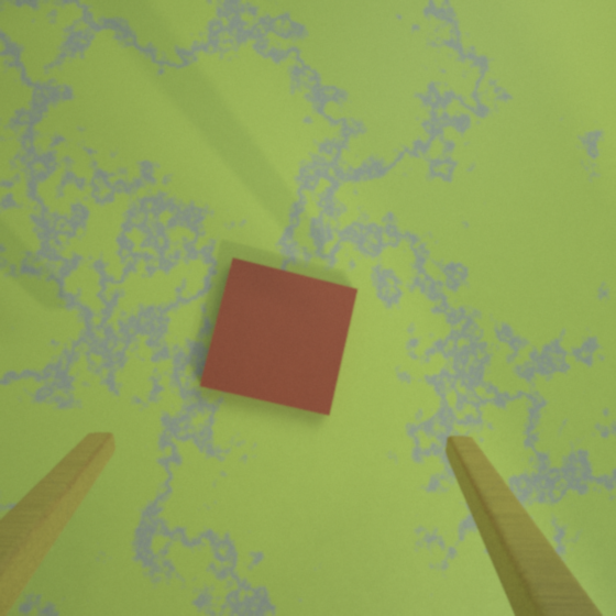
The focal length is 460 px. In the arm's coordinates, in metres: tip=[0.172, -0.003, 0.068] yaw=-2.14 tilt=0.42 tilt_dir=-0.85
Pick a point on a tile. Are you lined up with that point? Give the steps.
Tile: pixel (279, 337)
Spot straight below the gripper: (274, 422)
Offset right in the picture ≈ 0.002 m
Offset up in the picture ≈ 0.031 m
Picture right, in the arm's axes = (cos(yaw), sin(yaw)) = (cos(-2.14), sin(-2.14)) = (-0.539, -0.842)
Picture up, in the arm's axes = (-sin(yaw), cos(yaw)) = (0.842, -0.539)
Move = offset right * picture right + offset up * picture up = 0.002 * (-0.539, -0.842) + 0.031 * (0.842, -0.539) = (0.025, -0.018) m
Target = tip + move = (0.172, -0.003) + (0.025, -0.018) = (0.197, -0.021) m
Length of the move = sqrt(0.025^2 + (-0.018)^2) = 0.031 m
Lined up (within 0.02 m)? 0.031 >= 0.02, so no
